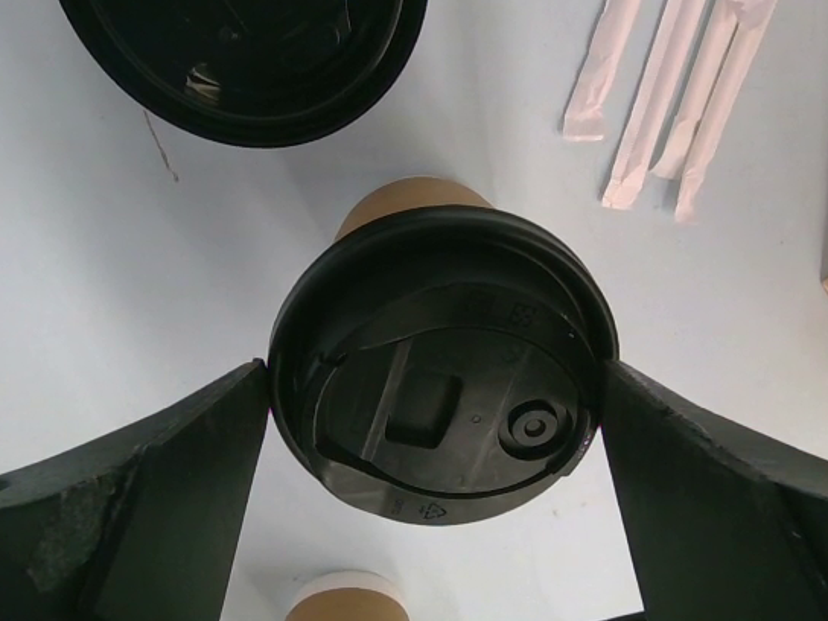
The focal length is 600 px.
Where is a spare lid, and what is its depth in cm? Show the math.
Pixel: (236, 25)
Edges: (81, 41), (414, 41)
Apparent size = 414 − 81 = 333 px
Physical size ≈ 8.3 cm
Distance = focal length × physical size / apparent size = 600 × 8.3 / 333 = 15.0 cm
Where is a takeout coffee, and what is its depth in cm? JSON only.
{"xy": [448, 426], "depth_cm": 13.9}
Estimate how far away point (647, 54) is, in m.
0.206
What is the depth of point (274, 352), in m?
0.144
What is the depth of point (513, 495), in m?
0.153
